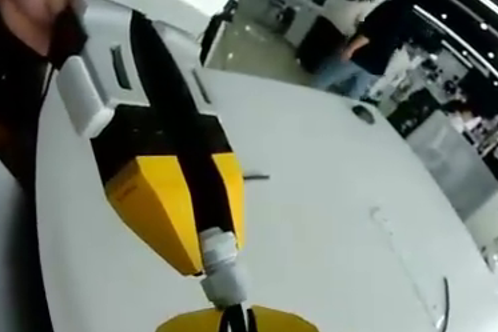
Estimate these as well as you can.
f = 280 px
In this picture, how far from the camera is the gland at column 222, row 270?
108 mm

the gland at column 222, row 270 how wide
15 mm

